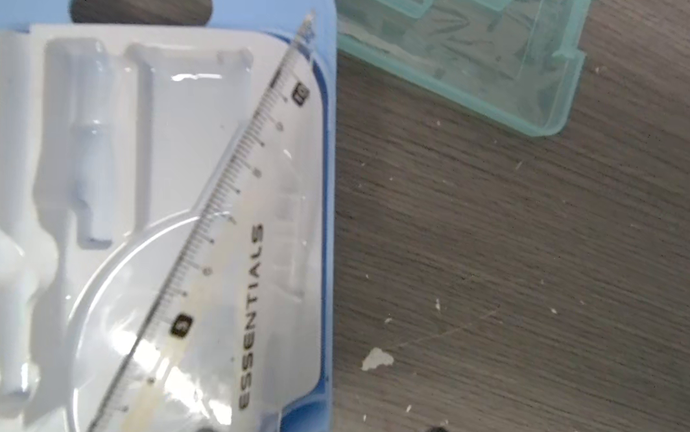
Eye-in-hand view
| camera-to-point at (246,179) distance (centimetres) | 10.5 |
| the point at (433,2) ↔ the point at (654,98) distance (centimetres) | 9.0 |
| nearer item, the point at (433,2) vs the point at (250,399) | point at (250,399) |
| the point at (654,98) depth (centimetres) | 16.2 |
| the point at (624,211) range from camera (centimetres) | 16.1 |
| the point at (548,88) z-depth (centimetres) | 15.3 |
